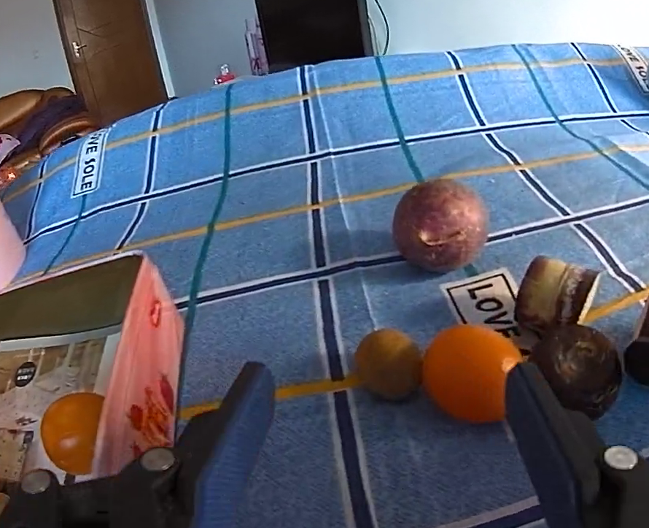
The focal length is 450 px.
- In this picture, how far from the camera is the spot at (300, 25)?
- About 173.2 centimetres.
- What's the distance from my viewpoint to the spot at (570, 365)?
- About 14.1 centimetres.
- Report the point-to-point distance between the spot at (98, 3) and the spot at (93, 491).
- About 455.2 centimetres.
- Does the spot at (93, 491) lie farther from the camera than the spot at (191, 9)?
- No.
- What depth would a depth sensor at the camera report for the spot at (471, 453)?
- About 14.4 centimetres.
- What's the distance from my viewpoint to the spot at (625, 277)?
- About 19.3 centimetres.
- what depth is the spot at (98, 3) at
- About 326.3 centimetres.
